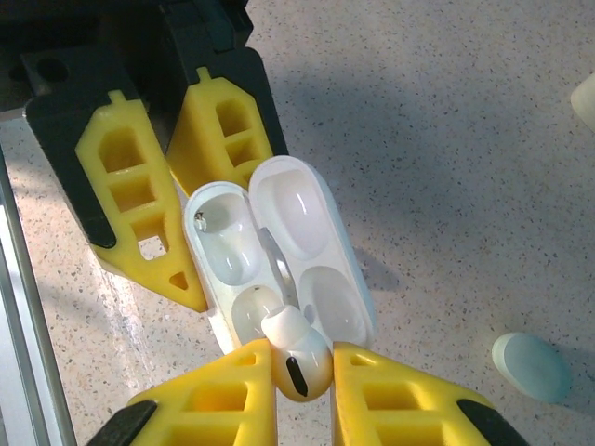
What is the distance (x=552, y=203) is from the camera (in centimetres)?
35.2

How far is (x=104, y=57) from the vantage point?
0.090m

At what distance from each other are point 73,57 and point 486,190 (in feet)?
1.171

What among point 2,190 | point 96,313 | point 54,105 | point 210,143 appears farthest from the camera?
point 2,190

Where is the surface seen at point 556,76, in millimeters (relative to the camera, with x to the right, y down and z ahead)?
(277, -162, 388)

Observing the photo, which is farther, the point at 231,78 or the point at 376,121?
the point at 376,121

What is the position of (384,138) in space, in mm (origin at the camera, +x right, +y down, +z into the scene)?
(85, -88, 363)

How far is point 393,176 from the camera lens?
0.354 metres

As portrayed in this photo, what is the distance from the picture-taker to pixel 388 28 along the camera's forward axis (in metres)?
0.396

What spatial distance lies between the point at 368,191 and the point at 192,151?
25.5 centimetres

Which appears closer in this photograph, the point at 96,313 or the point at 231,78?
the point at 231,78

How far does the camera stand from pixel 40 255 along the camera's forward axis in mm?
324

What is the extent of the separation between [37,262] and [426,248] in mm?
352

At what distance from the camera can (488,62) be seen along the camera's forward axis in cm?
38.9

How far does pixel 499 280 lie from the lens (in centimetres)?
33.2

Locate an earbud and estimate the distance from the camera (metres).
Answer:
[297,360], 0.082 metres

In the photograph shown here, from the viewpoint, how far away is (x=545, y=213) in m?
0.349

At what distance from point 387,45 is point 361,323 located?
37.8 centimetres
